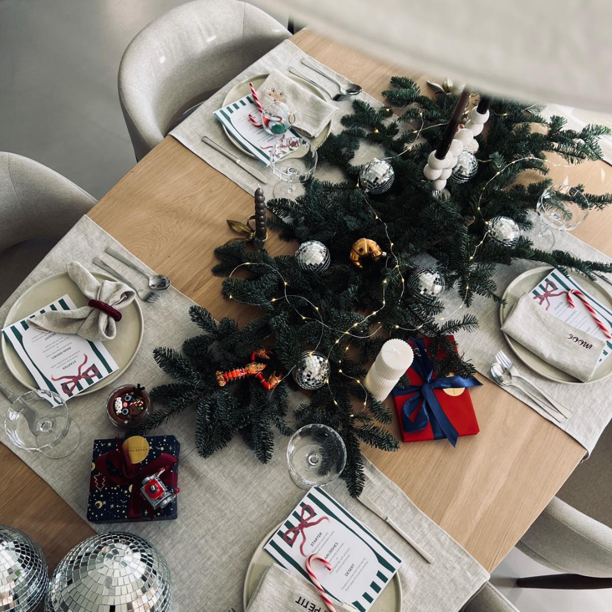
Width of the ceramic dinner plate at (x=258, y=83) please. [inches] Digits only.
10.1
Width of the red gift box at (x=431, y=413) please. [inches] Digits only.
6.9
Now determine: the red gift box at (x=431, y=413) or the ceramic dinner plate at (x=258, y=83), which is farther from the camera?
ceramic dinner plate
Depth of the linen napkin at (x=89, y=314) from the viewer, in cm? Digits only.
160.8
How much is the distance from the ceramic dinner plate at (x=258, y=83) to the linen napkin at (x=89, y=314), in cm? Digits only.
72.6
